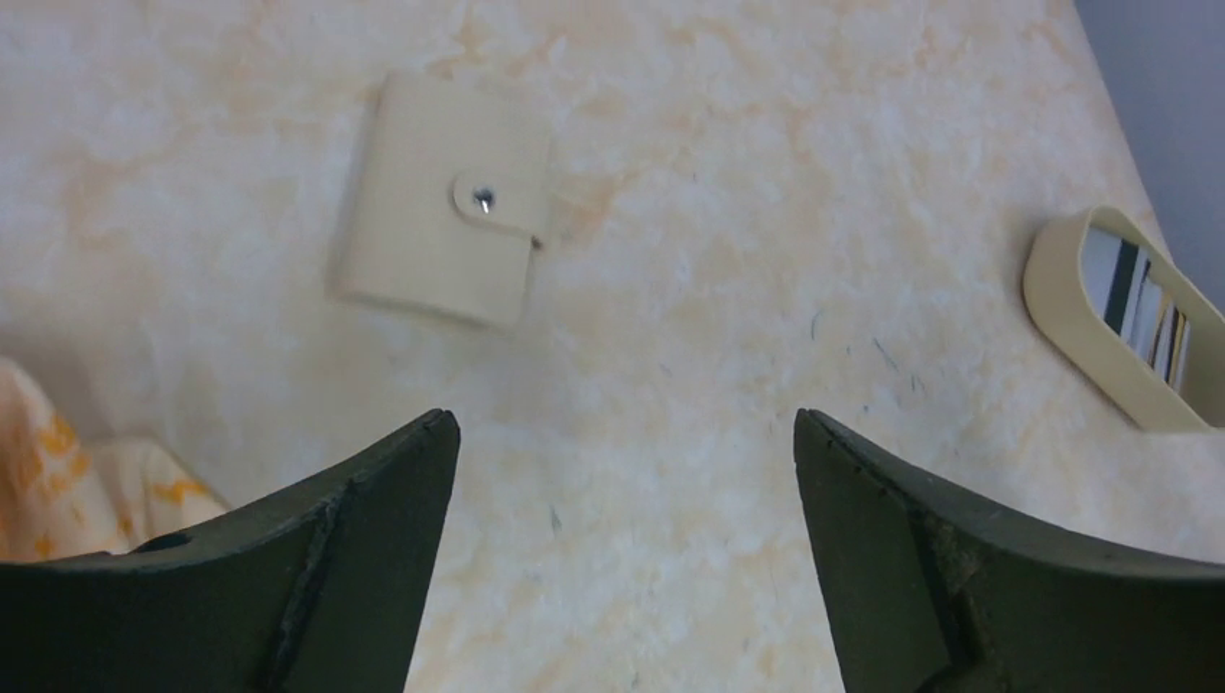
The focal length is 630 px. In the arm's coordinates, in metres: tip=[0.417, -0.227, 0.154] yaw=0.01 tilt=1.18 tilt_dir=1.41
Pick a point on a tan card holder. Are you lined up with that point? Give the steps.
Tan card holder: at (441, 198)
Spot straight below the gripper: (503, 470)
Error right in the image: about -0.038 m
Error up in the image: about 0.110 m
Image right, in the arm's axes = (cos(yaw), sin(yaw)) = (cos(0.01), sin(0.01)) = (1.000, 0.010)
Image up, in the arm's axes = (-sin(yaw), cos(yaw)) = (-0.010, 1.000)
Move = error right * image right + error up * image up = -0.038 * (1.000, 0.010) + 0.110 * (-0.010, 1.000) = (-0.039, 0.110) m
Goal = tip + move = (0.417, -0.227) + (-0.039, 0.110) = (0.378, -0.117) m
Length of the move = sqrt((-0.039)^2 + 0.110^2) = 0.117 m
Lined up (within 0.02 m)? 0.117 >= 0.02, so no
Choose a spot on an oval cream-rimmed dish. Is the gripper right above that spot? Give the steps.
Oval cream-rimmed dish: at (1061, 282)
Spot straight below the gripper: (503, 470)
Error right in the image: about 0.363 m
Error up in the image: about 0.136 m
Image right, in the arm's axes = (cos(yaw), sin(yaw)) = (cos(0.01), sin(0.01)) = (1.000, 0.010)
Image up, in the arm's axes = (-sin(yaw), cos(yaw)) = (-0.010, 1.000)
Move = error right * image right + error up * image up = 0.363 * (1.000, 0.010) + 0.136 * (-0.010, 1.000) = (0.362, 0.140) m
Goal = tip + move = (0.417, -0.227) + (0.362, 0.140) = (0.779, -0.087) m
Length of the move = sqrt(0.362^2 + 0.140^2) = 0.388 m
Lined up (within 0.02 m)? 0.388 >= 0.02, so no
